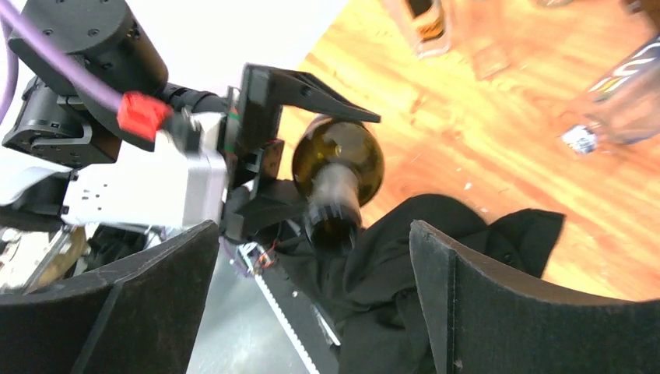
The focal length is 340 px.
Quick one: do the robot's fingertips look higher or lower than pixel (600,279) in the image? Higher.
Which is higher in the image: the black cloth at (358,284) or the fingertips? The fingertips.
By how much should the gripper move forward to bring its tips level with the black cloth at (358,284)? Approx. 11 centimetres.
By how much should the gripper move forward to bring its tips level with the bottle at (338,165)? Approx. 8 centimetres.
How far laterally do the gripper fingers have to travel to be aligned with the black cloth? Right by 5 centimetres.
